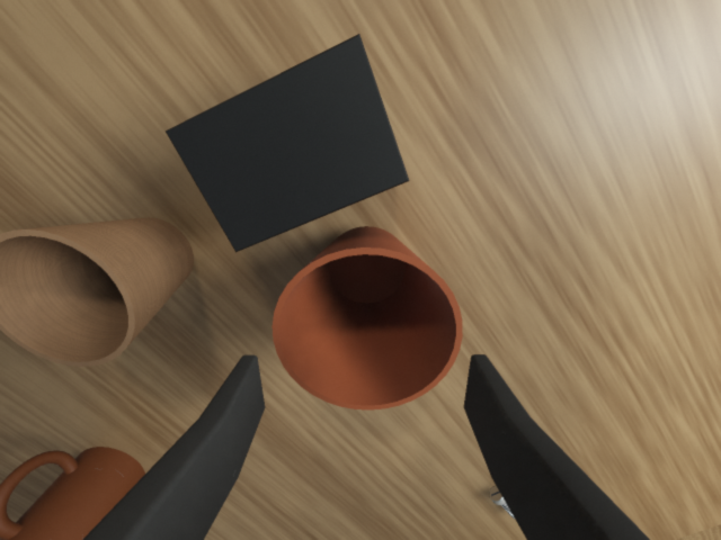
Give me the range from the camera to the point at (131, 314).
~6.1 inches.

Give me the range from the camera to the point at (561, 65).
~7.1 inches.

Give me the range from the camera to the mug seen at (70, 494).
~10.3 inches.

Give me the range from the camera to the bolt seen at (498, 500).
~11.9 inches.

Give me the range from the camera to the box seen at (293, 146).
~5.1 inches.

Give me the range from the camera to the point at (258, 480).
~12.5 inches.

